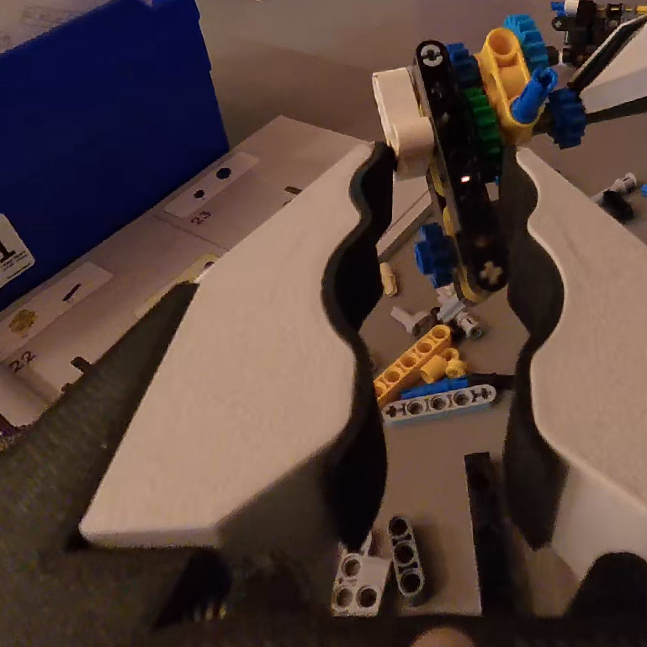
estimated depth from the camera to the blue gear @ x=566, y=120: 0.140 m.
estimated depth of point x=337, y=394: 0.080 m.
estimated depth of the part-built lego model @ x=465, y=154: 0.133 m.
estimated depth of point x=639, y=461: 0.068 m.
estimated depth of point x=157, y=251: 0.331 m.
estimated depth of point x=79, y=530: 0.073 m.
